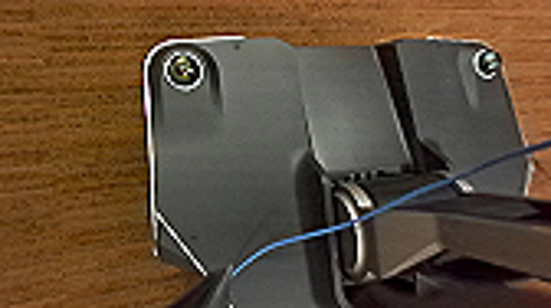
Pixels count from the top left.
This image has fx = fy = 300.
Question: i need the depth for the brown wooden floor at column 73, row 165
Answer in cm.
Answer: About 62.4 cm.

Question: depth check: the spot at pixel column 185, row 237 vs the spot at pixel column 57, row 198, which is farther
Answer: The spot at pixel column 57, row 198.

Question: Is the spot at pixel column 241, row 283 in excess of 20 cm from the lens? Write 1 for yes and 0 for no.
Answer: 1

